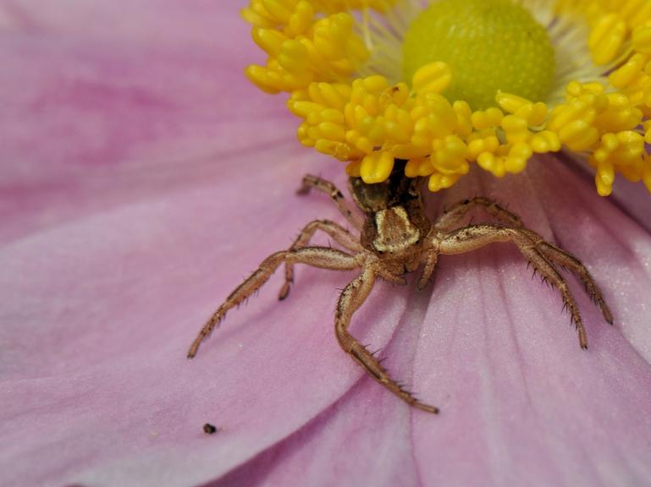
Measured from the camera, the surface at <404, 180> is 5.9 cm away.
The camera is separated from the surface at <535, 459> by 5.4 cm.
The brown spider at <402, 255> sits 5.8 cm from the camera.
